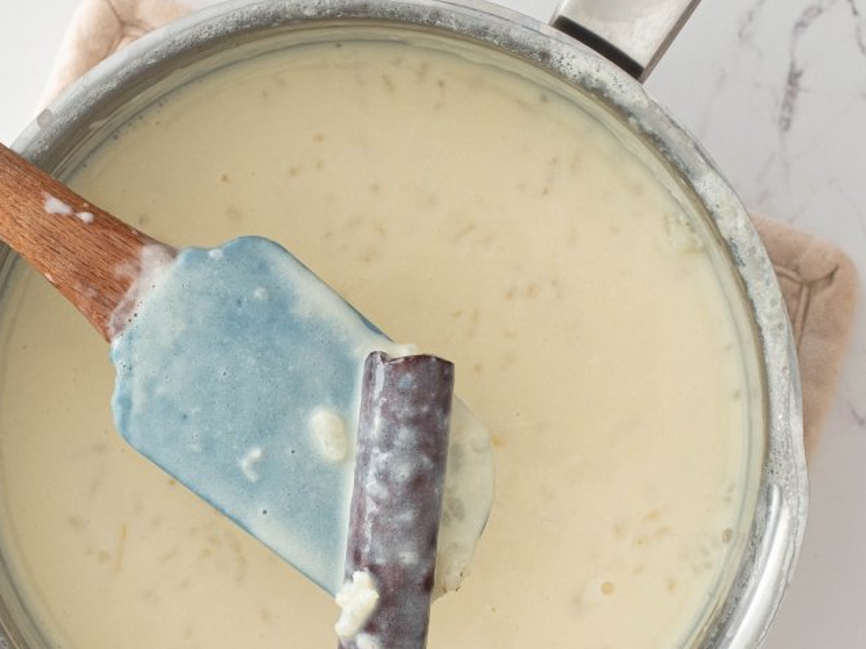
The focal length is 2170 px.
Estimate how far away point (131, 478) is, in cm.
45.8
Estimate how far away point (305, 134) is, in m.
0.454
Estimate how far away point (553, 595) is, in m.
0.453
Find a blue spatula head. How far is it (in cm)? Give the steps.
Location: (273, 403)
Edges: (138, 289), (462, 569)
Size in the image = √((462 - 138)² + (569 - 289)²) = 428 px
True size ≈ 8.5 cm
Depth = focal length · true size / size in the image = 2170 · 8.5 / 428 = 43.1 cm
